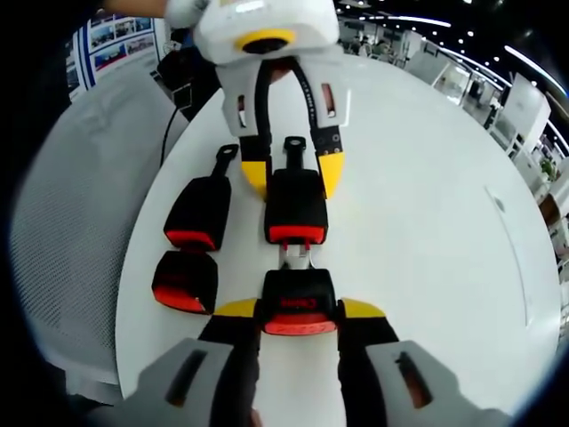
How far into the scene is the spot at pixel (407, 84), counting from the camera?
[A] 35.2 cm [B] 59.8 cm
B
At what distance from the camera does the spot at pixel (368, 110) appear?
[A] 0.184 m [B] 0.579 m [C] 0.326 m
C
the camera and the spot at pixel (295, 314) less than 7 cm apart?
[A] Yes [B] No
B
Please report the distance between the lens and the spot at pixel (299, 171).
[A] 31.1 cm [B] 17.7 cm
B
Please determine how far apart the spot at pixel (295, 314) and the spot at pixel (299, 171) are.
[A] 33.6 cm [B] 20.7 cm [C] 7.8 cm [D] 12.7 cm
D
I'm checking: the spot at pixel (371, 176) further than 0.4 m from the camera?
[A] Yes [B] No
B
